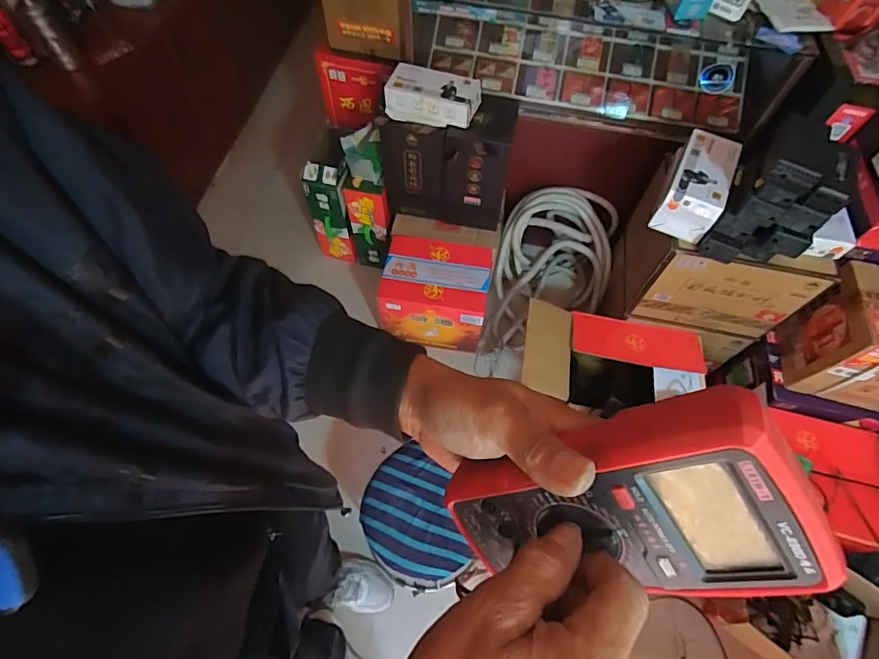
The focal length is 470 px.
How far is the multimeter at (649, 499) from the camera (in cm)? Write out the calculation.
Edge pixels: (444, 501), (821, 501)
Physical size ≈ 20.3 cm
Size in pixels = 821 − 444 = 377 px
Depth = focal length × physical size ÷ size in pixels = 470 × 20.3 ÷ 377 = 25.3 cm
